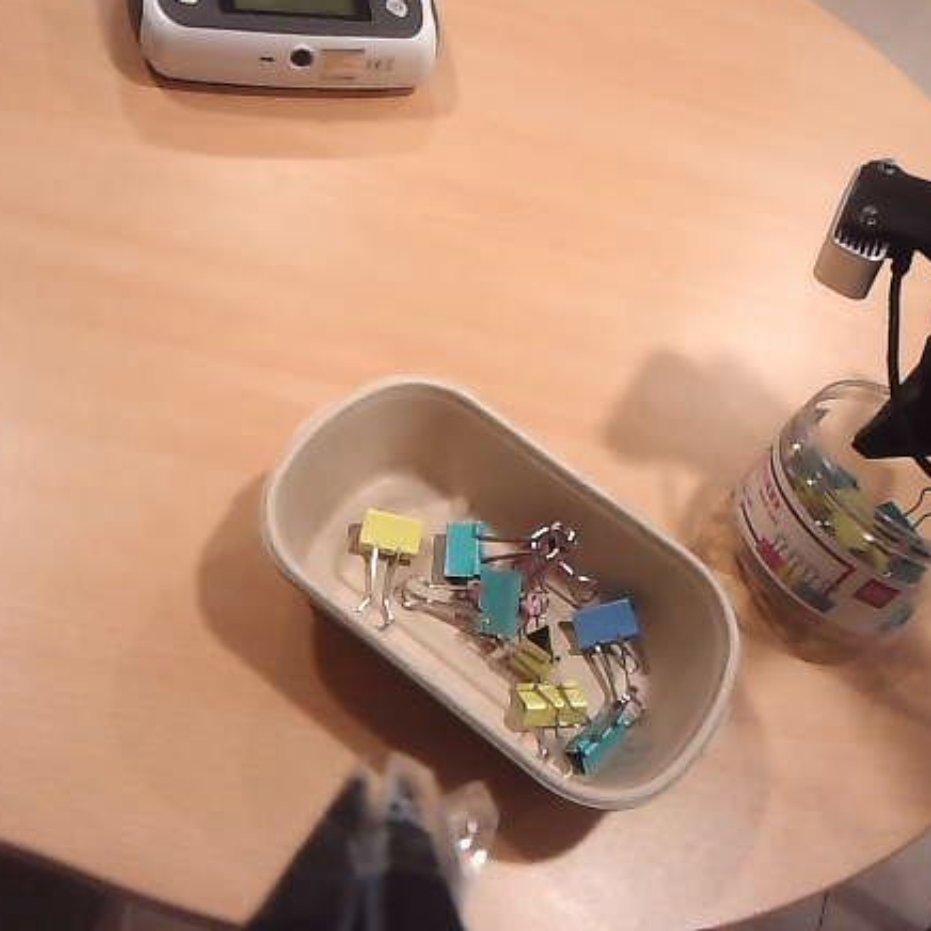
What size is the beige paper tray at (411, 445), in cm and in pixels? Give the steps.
Real size ≈ 18.6 cm
Opposite edges: (308, 424), (706, 740)
Size in the image = sqrt((706 - 308)^2 + (740 - 424)^2) = 508 px
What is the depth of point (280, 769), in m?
0.355
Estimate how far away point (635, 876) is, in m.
0.360
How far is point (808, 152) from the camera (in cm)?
64.7
